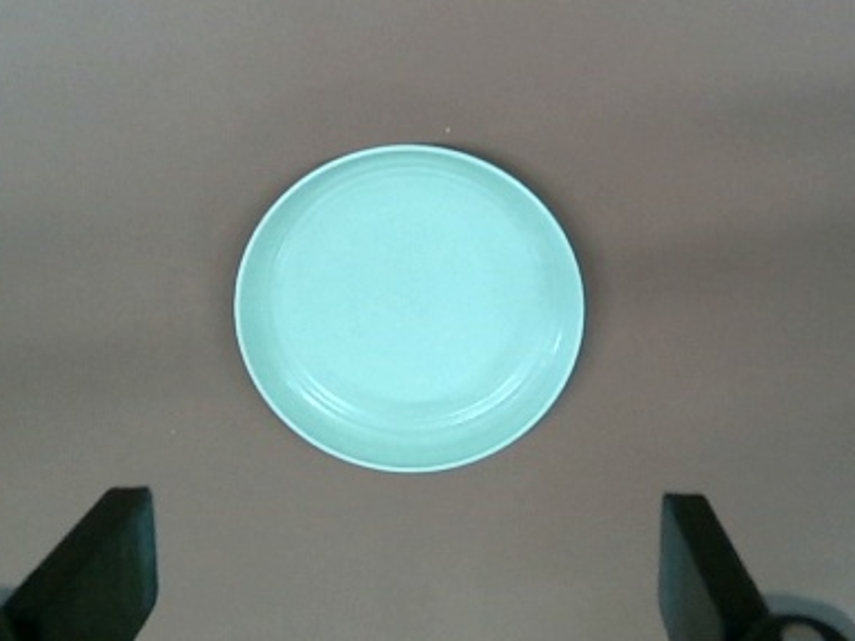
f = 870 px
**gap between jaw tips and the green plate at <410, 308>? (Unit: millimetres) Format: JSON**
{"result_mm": 342}

